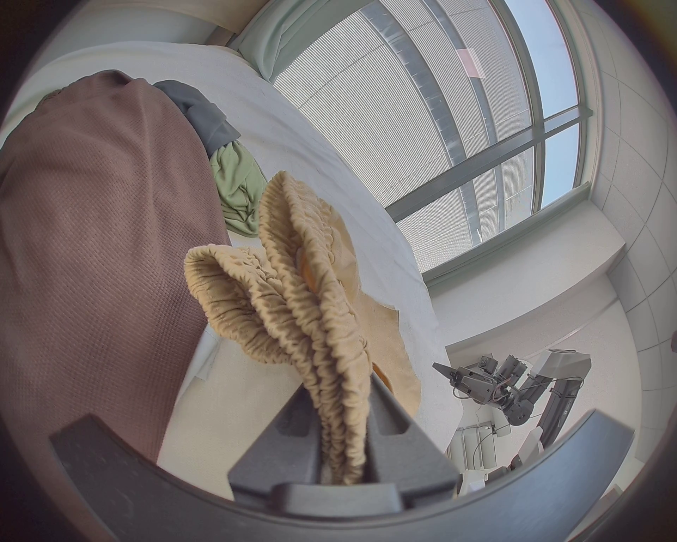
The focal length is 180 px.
further back: the point at [367, 232] or the point at [375, 155] ... point at [375, 155]
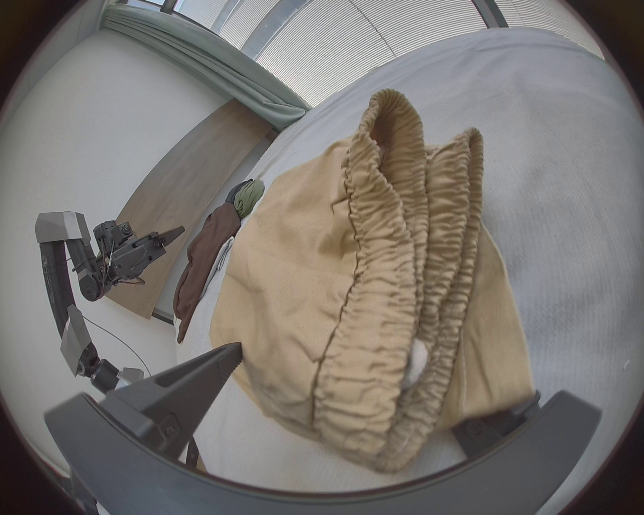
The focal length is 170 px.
further back: the point at [244, 218] or the point at [320, 168] ... point at [244, 218]
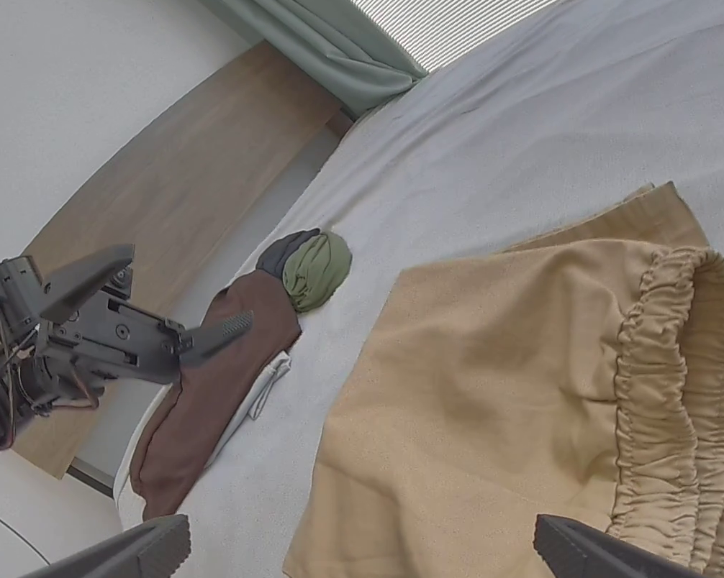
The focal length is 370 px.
further back: the point at [626, 83] or the point at [203, 233] ... point at [203, 233]
